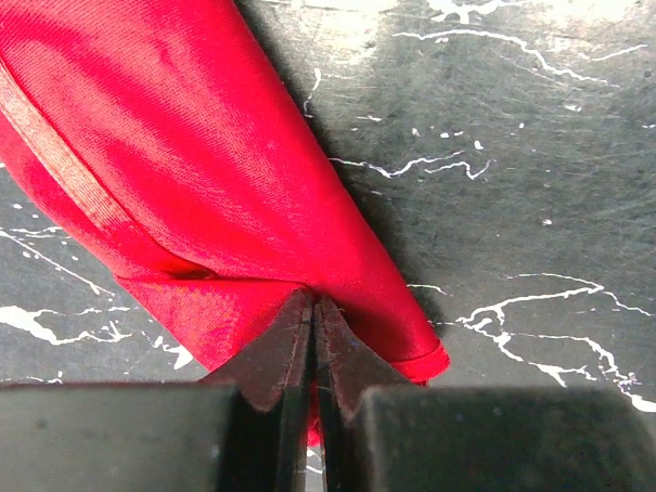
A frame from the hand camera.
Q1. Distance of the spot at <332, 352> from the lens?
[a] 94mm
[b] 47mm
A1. [a]

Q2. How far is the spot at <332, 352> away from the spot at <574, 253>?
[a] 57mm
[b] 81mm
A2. [b]

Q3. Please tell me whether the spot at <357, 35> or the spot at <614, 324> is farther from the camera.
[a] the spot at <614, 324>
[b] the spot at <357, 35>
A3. [a]

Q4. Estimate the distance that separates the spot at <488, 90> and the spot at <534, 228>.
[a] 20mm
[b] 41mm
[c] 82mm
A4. [b]

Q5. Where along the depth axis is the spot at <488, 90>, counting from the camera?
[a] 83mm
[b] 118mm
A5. [b]

